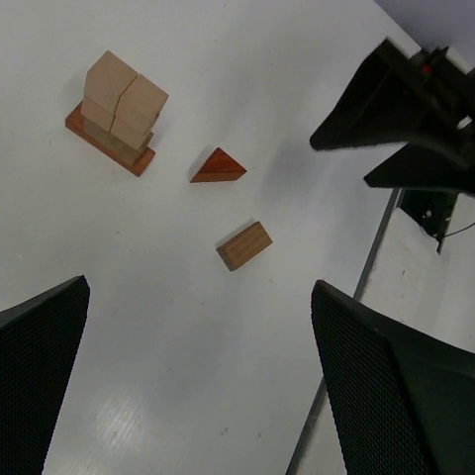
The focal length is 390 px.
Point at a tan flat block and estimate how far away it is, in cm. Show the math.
Location: (244, 245)
Opposite edges: (235, 234), (252, 256)
Apparent size = √((252 - 235)² + (256 - 234)²) = 28 px
Real size ≈ 3.0 cm
Depth = focal length · real size / apparent size = 390 · 3.0 / 28 = 41.8 cm
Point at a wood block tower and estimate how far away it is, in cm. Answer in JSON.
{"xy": [117, 110], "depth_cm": 32.3}
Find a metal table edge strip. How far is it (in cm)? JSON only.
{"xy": [363, 276], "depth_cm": 50.7}
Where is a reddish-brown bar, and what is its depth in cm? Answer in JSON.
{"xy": [144, 162], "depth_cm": 40.1}
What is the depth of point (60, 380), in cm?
12.5
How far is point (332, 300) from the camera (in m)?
0.121
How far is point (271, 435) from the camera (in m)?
0.402
